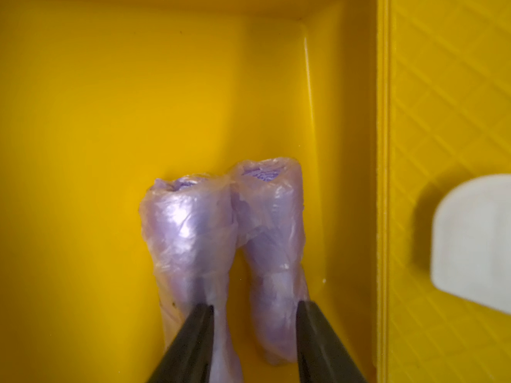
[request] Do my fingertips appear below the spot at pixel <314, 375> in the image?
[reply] no
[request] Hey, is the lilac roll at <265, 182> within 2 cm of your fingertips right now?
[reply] no
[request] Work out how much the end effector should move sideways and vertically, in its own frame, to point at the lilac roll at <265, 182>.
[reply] right by 0.7 cm and up by 3.2 cm
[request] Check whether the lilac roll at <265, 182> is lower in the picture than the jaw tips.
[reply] no
